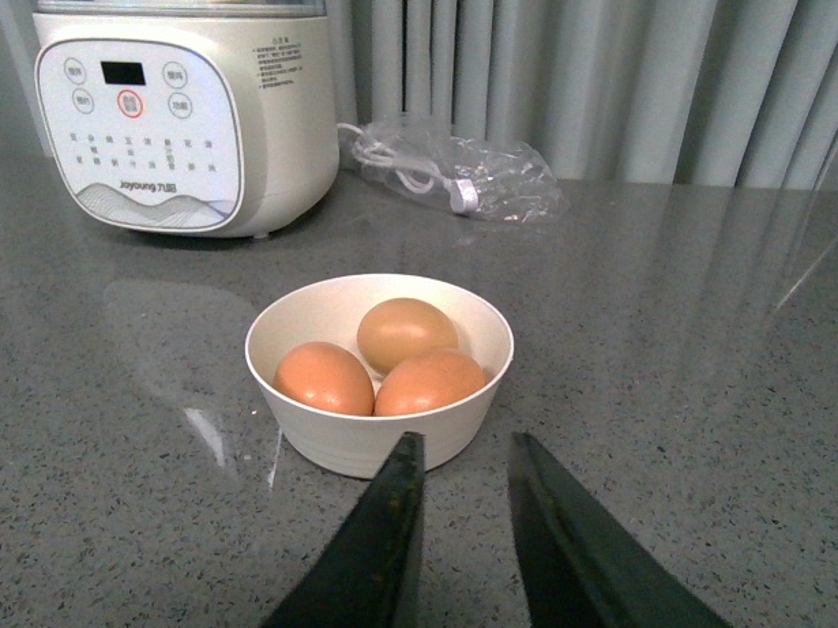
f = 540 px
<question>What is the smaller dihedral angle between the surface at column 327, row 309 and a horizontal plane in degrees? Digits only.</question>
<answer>68</answer>
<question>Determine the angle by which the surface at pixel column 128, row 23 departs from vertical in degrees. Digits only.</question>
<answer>41</answer>
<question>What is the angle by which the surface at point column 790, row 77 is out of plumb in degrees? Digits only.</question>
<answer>8</answer>
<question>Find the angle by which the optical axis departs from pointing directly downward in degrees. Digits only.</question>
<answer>60</answer>
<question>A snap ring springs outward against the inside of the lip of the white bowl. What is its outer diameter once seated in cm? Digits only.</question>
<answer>11.3</answer>
